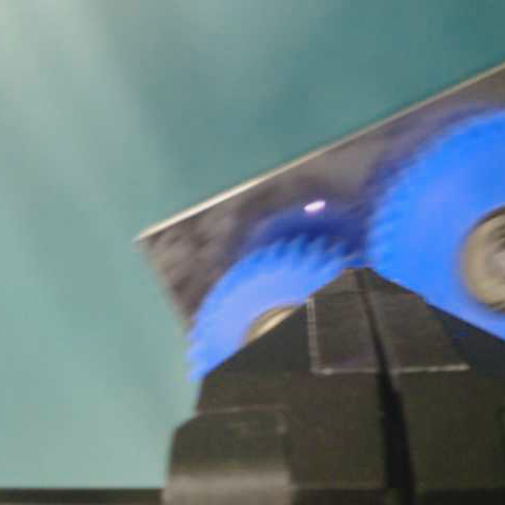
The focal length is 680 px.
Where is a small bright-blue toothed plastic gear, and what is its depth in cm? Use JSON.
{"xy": [279, 274], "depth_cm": 19.4}
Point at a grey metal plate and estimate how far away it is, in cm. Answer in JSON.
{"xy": [195, 244], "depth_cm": 23.8}
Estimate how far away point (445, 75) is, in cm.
23.1
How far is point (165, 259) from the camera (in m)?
0.24
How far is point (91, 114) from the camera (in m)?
0.24
